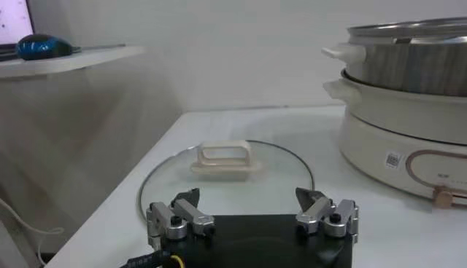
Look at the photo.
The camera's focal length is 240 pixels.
- how big is the handle at pixel [347, 52] lengthwise
- 2.4 inches
